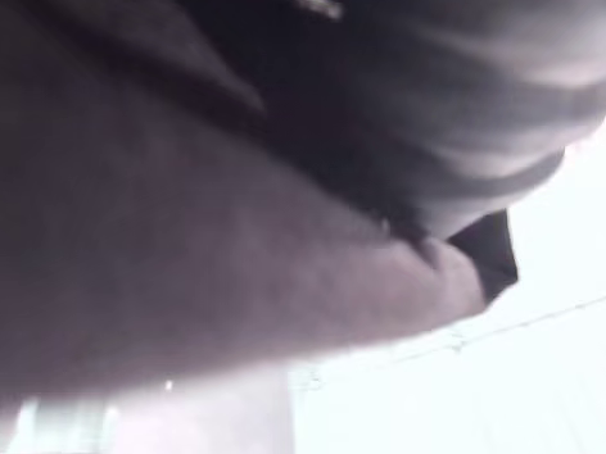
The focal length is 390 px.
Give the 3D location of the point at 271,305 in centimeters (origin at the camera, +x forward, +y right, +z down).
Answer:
(7.3, -0.6, 1.5)

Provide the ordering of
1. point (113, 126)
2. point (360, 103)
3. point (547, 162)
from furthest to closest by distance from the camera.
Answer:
point (547, 162), point (360, 103), point (113, 126)

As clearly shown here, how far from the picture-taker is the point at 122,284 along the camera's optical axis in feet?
0.18

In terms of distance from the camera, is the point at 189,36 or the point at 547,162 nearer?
the point at 189,36

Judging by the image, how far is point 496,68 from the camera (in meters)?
0.08

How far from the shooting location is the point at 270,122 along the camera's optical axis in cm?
7.3

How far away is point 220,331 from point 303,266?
2.1 centimetres

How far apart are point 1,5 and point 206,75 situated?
1.20 inches

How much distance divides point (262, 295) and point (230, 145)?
0.093ft

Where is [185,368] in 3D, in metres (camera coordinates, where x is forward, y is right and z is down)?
(0.063, -0.020, 0.024)

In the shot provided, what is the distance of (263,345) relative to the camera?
73 mm

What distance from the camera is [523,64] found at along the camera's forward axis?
0.272ft

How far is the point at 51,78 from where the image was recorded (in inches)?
1.98

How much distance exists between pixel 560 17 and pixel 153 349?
0.308 ft

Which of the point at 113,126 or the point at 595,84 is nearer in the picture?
the point at 113,126

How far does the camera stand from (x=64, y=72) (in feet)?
0.17

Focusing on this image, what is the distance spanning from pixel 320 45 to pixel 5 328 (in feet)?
0.19

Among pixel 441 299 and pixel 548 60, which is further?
pixel 441 299

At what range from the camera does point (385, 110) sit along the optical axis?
0.08 metres

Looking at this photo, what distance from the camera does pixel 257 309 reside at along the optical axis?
0.07m

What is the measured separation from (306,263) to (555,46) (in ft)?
0.21

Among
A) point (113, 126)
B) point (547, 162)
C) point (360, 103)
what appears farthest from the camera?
point (547, 162)

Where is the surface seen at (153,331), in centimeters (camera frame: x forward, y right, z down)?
(7.8, -3.2, 2.2)
